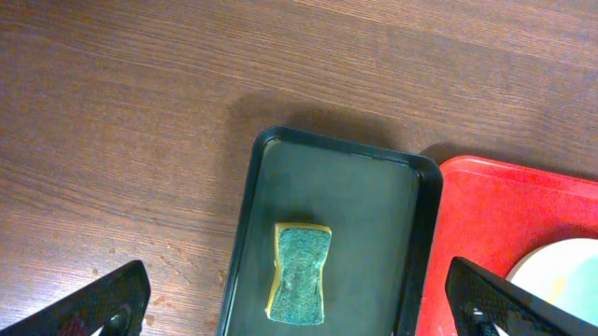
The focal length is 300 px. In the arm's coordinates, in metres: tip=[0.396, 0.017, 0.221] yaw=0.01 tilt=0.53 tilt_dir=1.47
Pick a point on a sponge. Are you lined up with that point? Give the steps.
Sponge: at (302, 239)
Going straight down, the gripper lands at: (285, 216)
Gap right in the image ≈ 0.017 m
Gap up in the image ≈ -0.020 m
Image right, in the arm's axes = (cos(yaw), sin(yaw)) = (cos(0.01), sin(0.01)) = (1.000, 0.010)
Image up, in the arm's axes = (-sin(yaw), cos(yaw)) = (-0.010, 1.000)
Move = gap right * image right + gap up * image up = 0.017 * (1.000, 0.010) + (-0.020) * (-0.010, 1.000) = (0.017, -0.020) m
New position = tip + move = (0.396, 0.017) + (0.017, -0.020) = (0.413, -0.003) m
Distance to move = sqrt(0.017^2 + (-0.020)^2) = 0.026 m
Lined up (within 0.02 m)? 0.026 >= 0.02, so no
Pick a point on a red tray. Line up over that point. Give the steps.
Red tray: at (516, 208)
Going straight down, the gripper lands at: (285, 216)
Gap right in the image ≈ 0.264 m
Gap up in the image ≈ 0.007 m
Image right, in the arm's axes = (cos(yaw), sin(yaw)) = (cos(0.01), sin(0.01)) = (1.000, 0.010)
Image up, in the arm's axes = (-sin(yaw), cos(yaw)) = (-0.010, 1.000)
Move = gap right * image right + gap up * image up = 0.264 * (1.000, 0.010) + 0.007 * (-0.010, 1.000) = (0.264, 0.010) m
New position = tip + move = (0.396, 0.017) + (0.264, 0.010) = (0.660, 0.027) m
Distance to move = sqrt(0.264^2 + 0.010^2) = 0.264 m
Already lined up (within 0.02 m)? 0.264 >= 0.02, so no
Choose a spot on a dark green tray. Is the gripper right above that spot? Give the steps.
Dark green tray: at (362, 189)
Going straight down, the gripper lands at: (285, 216)
Gap right in the image ≈ 0.083 m
Gap up in the image ≈ 0.028 m
Image right, in the arm's axes = (cos(yaw), sin(yaw)) = (cos(0.01), sin(0.01)) = (1.000, 0.010)
Image up, in the arm's axes = (-sin(yaw), cos(yaw)) = (-0.010, 1.000)
Move = gap right * image right + gap up * image up = 0.083 * (1.000, 0.010) + 0.028 * (-0.010, 1.000) = (0.083, 0.029) m
New position = tip + move = (0.396, 0.017) + (0.083, 0.029) = (0.479, 0.046) m
Distance to move = sqrt(0.083^2 + 0.029^2) = 0.088 m
Lined up (within 0.02 m)? 0.088 >= 0.02, so no
